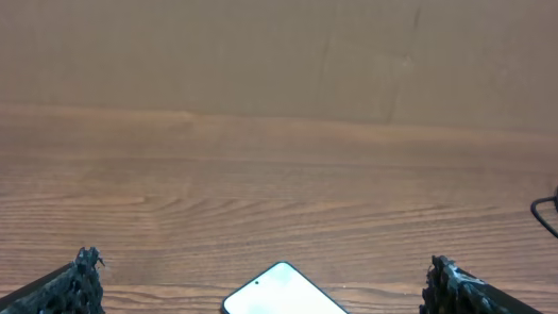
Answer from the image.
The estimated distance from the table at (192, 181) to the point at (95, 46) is 11.9 inches.
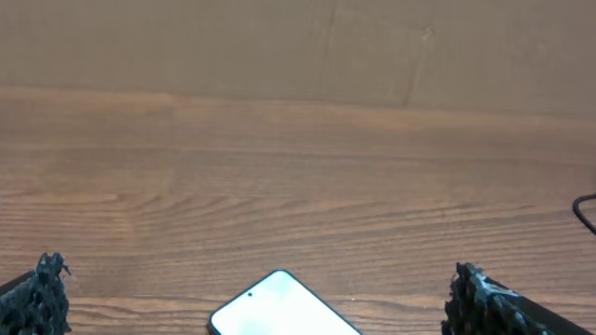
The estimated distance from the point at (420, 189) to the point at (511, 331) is 15.6 inches.
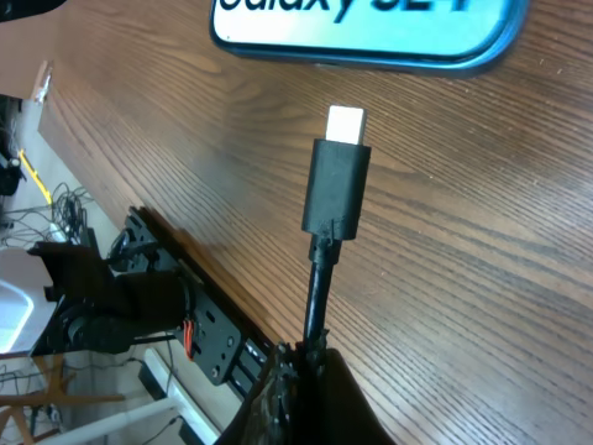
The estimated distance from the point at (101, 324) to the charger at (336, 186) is 12.0 inches.
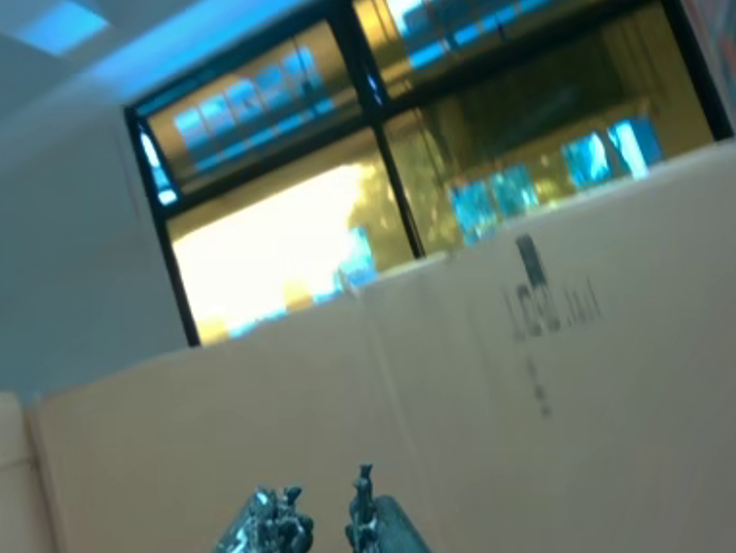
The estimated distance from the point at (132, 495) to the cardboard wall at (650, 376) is 33.5 inches.
